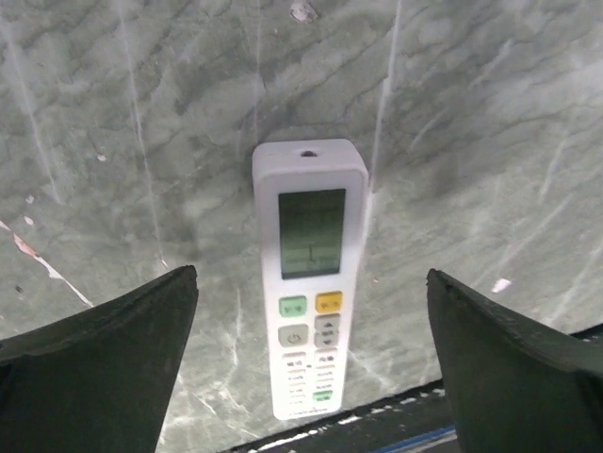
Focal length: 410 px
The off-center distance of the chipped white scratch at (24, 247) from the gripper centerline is 3.9 inches to the left.
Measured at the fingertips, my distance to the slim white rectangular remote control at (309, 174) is 1.7 inches.
